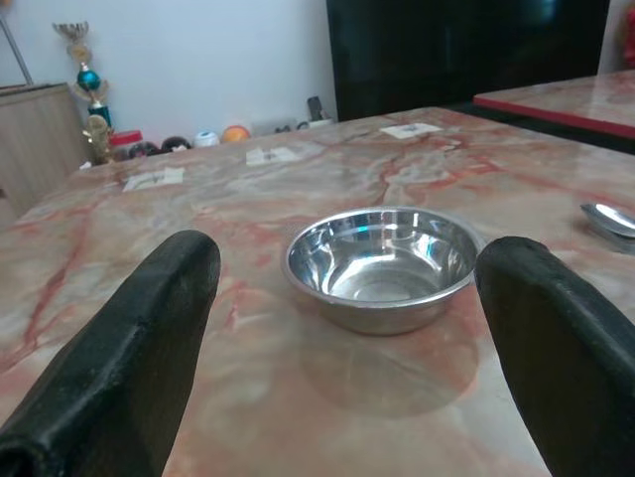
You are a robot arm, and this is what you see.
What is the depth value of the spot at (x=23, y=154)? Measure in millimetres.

915 millimetres, roughly.

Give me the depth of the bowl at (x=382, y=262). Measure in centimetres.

34 centimetres, roughly.

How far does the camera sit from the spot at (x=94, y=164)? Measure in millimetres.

Roughly 1287 millimetres.

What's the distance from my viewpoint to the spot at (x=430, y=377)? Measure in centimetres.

25 centimetres from the camera.

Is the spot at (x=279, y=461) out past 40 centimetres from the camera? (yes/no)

no

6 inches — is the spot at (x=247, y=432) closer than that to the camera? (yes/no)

no

